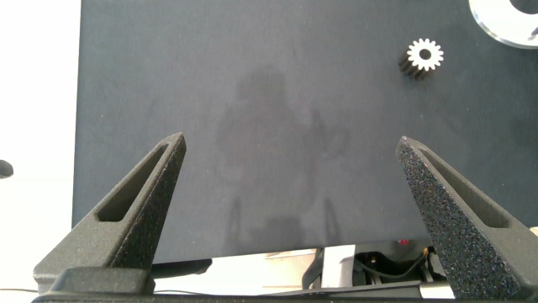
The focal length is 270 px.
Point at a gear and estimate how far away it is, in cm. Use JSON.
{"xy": [423, 57], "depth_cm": 33.9}
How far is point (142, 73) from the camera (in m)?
0.363
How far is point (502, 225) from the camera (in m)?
0.081
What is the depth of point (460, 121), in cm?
33.5
